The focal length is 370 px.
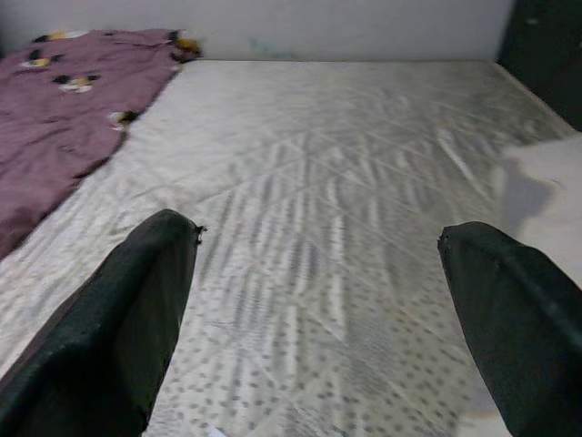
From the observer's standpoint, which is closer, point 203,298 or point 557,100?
point 203,298

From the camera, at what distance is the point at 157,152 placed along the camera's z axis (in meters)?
0.849

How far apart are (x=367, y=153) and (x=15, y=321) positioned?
701 mm

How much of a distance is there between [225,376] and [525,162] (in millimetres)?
560

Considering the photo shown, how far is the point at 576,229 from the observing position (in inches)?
16.66

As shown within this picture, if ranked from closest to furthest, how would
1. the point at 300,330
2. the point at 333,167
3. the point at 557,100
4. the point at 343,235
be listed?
1. the point at 300,330
2. the point at 343,235
3. the point at 333,167
4. the point at 557,100

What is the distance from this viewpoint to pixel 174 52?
50.65 inches

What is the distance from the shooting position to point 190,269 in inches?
3.84

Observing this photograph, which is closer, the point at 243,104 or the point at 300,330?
the point at 300,330

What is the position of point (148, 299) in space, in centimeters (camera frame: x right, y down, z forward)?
(-2.6, 1.6, 6.9)

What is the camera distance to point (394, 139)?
34.60 inches

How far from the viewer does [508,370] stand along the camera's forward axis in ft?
0.241

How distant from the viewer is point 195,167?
79.8 centimetres

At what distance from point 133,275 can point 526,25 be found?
1389mm

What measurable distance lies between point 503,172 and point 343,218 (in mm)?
287

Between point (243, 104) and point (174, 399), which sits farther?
point (243, 104)

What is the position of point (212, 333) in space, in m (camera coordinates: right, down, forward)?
(-0.102, 0.155, 0.483)

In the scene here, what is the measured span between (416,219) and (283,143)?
14.53 inches

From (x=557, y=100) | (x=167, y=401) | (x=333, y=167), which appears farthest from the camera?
(x=557, y=100)

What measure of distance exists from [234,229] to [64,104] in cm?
72.7

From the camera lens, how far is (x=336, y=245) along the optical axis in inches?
23.89

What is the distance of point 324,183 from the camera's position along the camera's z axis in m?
0.742

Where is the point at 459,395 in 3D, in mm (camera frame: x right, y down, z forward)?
(194, 205, 418)
